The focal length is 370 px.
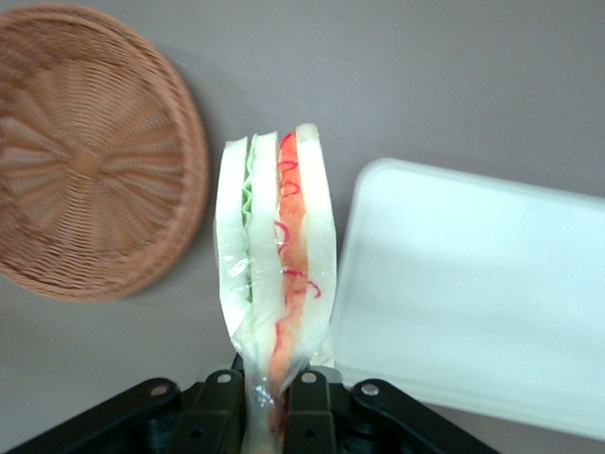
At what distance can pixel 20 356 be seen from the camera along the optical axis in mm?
468

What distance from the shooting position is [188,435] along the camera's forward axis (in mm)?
85

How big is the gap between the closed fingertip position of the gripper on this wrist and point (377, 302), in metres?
0.278

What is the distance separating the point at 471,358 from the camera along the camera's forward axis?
0.427 m

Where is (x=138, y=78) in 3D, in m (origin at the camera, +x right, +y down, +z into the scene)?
(-0.174, -0.161, 0.381)

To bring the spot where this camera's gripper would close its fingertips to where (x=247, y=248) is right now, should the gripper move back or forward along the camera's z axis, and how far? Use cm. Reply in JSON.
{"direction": "back", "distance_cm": 2.0}

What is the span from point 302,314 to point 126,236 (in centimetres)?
34.7

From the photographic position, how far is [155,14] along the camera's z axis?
1.263 feet

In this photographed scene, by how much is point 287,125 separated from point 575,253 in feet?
1.130

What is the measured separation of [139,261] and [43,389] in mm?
245

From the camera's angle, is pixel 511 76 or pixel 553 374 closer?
pixel 511 76

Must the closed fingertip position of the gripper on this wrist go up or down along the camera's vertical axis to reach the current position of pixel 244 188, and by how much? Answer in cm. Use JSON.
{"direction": "up", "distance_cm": 7.1}

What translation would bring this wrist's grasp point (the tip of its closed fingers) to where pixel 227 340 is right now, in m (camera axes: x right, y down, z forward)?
(-0.082, 0.079, 0.281)

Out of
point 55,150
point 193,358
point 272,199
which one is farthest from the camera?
point 193,358

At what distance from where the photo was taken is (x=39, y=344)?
0.463 metres

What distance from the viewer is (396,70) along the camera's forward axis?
14.98 inches

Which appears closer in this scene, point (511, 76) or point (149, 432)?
point (149, 432)

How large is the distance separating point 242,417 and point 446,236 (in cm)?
34.5

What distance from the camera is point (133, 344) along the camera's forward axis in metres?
0.454

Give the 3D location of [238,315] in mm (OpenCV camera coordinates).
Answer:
(-24, 31, 135)

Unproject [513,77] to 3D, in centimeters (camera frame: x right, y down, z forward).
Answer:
(21.5, -15.9, 37.4)

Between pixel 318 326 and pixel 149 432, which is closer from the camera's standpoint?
pixel 149 432

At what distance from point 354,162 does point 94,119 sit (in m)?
0.286

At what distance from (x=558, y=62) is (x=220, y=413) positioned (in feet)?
1.471

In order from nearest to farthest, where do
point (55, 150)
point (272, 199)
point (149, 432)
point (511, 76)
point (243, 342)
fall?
point (149, 432) → point (243, 342) → point (272, 199) → point (511, 76) → point (55, 150)

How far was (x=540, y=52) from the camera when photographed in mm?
369

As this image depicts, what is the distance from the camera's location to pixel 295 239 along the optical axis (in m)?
0.143
